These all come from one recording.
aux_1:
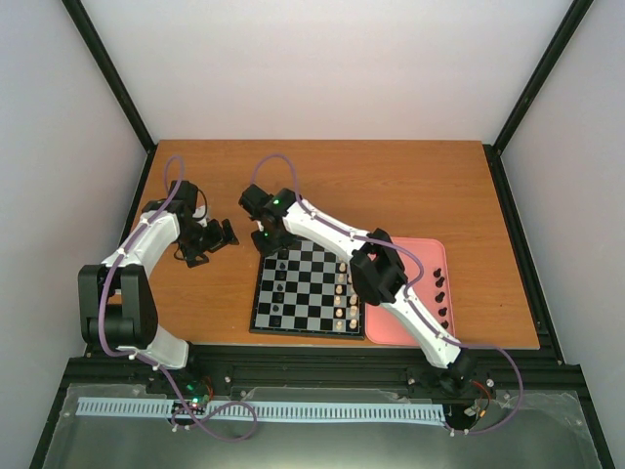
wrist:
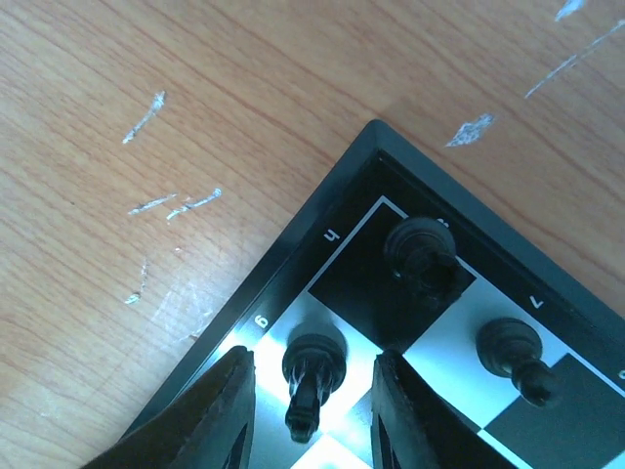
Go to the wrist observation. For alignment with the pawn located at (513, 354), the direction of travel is right.
